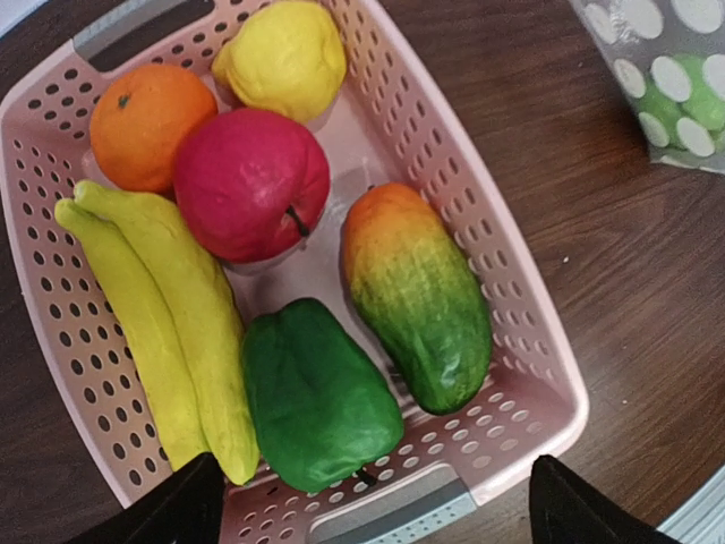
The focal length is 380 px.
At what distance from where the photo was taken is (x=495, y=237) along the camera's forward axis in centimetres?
15.1

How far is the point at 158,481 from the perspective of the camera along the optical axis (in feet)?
0.51

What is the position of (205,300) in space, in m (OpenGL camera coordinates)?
(-0.085, -0.009, -0.183)

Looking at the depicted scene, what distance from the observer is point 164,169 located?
0.17 m

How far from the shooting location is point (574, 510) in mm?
66

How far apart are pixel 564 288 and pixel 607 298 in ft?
0.13

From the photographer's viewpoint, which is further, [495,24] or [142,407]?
[495,24]

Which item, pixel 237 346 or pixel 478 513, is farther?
pixel 478 513

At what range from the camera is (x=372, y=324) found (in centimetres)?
18.2

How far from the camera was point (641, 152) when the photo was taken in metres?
0.24

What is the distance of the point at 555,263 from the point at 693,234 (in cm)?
15.4

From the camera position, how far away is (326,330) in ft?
0.56

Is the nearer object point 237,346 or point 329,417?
point 329,417

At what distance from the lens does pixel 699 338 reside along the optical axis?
23.8 centimetres

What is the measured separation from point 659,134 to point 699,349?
0.18 m

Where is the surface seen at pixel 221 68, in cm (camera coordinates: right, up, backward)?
(-8.5, 12.1, -18.0)

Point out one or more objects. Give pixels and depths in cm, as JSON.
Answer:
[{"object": "yellow lemon", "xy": [282, 57], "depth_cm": 15.9}, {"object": "green pepper", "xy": [317, 397], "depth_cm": 15.4}, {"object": "pink basket", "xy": [515, 245], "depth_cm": 14.1}, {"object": "banana", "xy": [165, 317], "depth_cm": 18.4}, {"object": "red apple", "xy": [250, 181], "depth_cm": 14.9}, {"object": "green-and-orange fruit", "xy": [420, 300], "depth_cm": 16.9}]

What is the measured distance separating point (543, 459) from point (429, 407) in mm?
92
